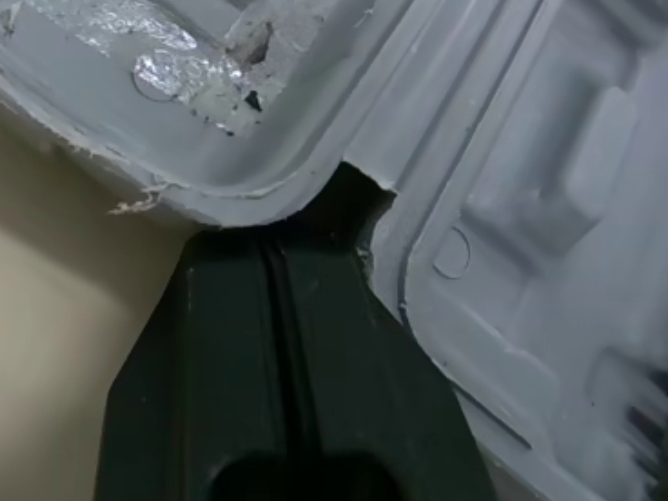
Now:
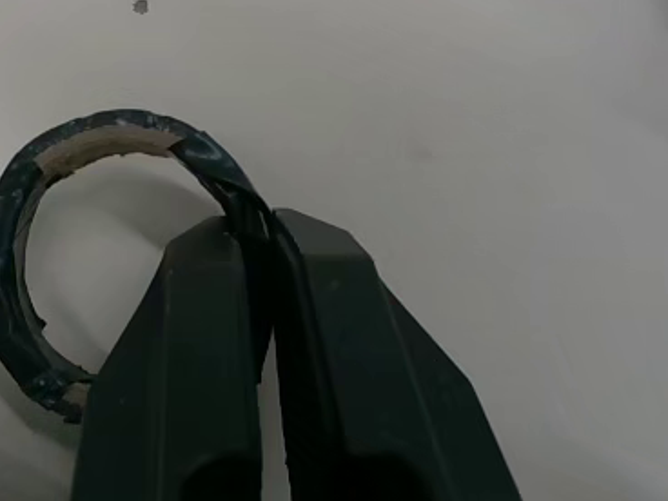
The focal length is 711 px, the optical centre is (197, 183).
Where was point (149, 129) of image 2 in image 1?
moved
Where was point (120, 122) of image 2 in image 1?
moved
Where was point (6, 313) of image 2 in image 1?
moved
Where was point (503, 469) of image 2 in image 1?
on the gripper
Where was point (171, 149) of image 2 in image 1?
moved
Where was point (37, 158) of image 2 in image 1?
moved
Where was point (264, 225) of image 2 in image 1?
on the gripper
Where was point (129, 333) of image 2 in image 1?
on the gripper
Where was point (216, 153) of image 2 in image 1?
moved
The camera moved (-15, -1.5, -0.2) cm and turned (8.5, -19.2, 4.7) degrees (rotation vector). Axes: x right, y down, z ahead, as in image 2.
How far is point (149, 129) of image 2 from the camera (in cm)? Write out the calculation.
In image 1: it moved, so can't triangulate
Depth by eye ≈ 9.6 cm
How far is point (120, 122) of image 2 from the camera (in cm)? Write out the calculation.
In image 1: it moved, so can't triangulate
Depth by eye ≈ 9.7 cm
